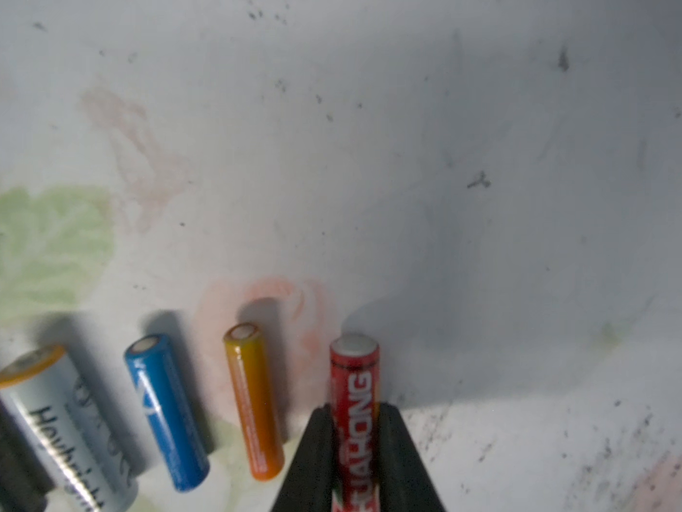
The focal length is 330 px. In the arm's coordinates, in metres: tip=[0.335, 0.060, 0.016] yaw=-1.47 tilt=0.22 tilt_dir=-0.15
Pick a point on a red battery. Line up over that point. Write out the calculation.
Red battery: pixel (350, 431)
Spot straight below the gripper: (346, 416)
Error right in the image ≈ 0.000 m
Error up in the image ≈ 0.004 m
Image right, in the arm's axes = (cos(yaw), sin(yaw)) = (cos(-1.47), sin(-1.47)) = (0.101, -0.995)
Image up, in the arm's axes = (-sin(yaw), cos(yaw)) = (0.995, 0.101)
Move = error right × image right + error up × image up = 0.000 × (0.101, -0.995) + 0.004 × (0.995, 0.101) = (0.004, 0.000) m
New position = tip + move = (0.335, 0.060) + (0.004, 0.000) = (0.339, 0.060) m
Distance to move = √(0.004² + 0.000²) = 0.004 m
Lined up already (within 0.02 m)? 0.004 < 0.02, so yes
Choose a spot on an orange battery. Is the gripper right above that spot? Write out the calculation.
Orange battery: pixel (244, 342)
Spot straight below the gripper: (346, 416)
Error right in the image ≈ -0.027 m
Error up in the image ≈ 0.026 m
Image right, in the arm's axes = (cos(yaw), sin(yaw)) = (cos(-1.47), sin(-1.47)) = (0.101, -0.995)
Image up, in the arm's axes = (-sin(yaw), cos(yaw)) = (0.995, 0.101)
Move = error right × image right + error up × image up = -0.027 × (0.101, -0.995) + 0.026 × (0.995, 0.101) = (0.023, 0.029) m
New position = tip + move = (0.335, 0.060) + (0.023, 0.029) = (0.358, 0.089) m
Distance to move = √(0.023² + 0.029²) = 0.037 m
Lined up (within 0.02 m)? 0.037 ≥ 0.02, so no
